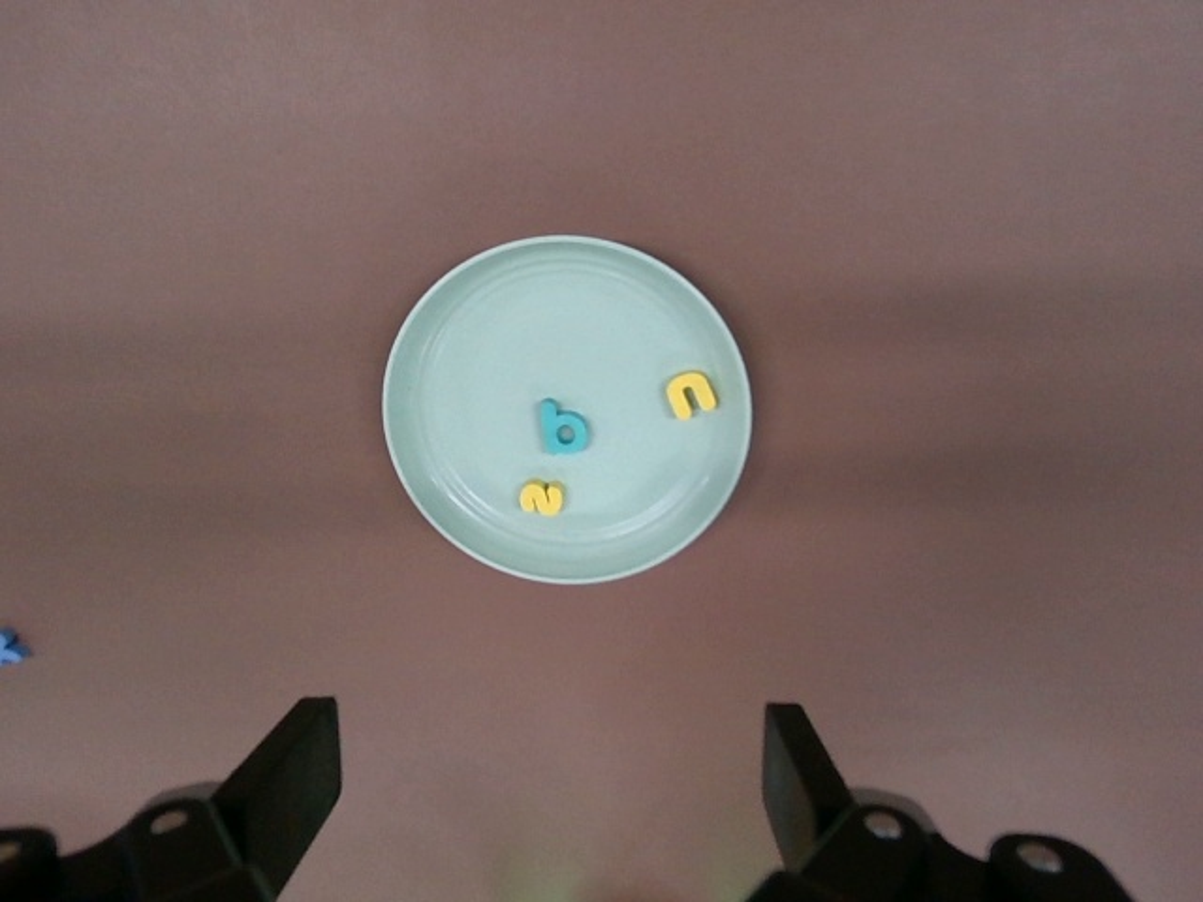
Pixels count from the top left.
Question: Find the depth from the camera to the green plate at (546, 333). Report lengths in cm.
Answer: The camera is 39.6 cm from the green plate at (546, 333).

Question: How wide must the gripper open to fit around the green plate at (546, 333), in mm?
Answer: Something like 198 mm.

